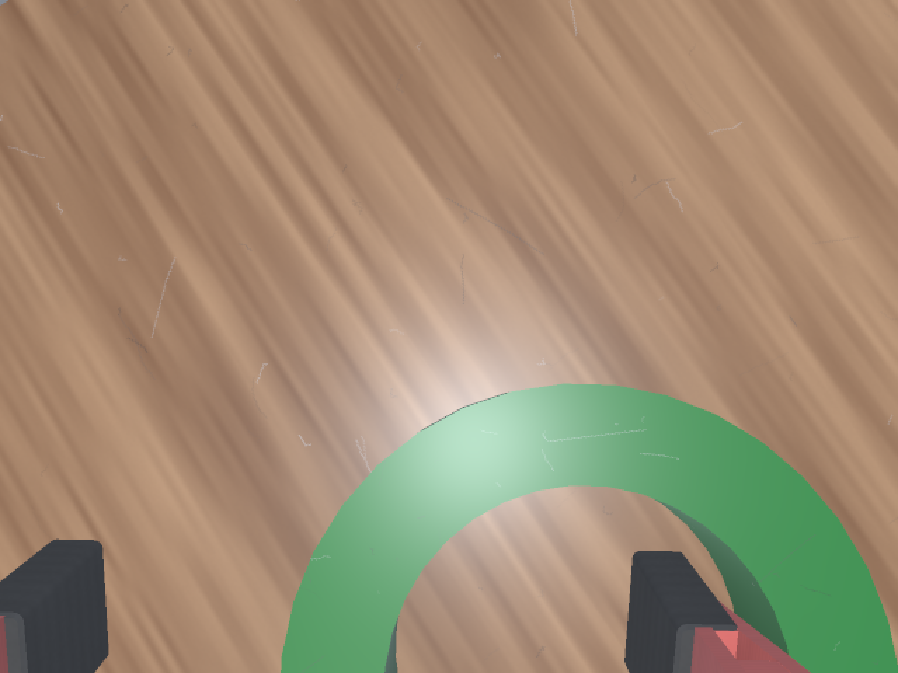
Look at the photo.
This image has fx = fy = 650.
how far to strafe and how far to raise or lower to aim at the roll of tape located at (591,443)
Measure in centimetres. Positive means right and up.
[+4.1, +2.0]
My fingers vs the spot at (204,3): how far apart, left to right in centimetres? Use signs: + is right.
-4.6
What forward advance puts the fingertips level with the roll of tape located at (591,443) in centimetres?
2.2
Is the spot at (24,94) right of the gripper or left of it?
left
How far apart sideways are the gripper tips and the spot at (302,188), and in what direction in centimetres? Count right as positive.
-2.1
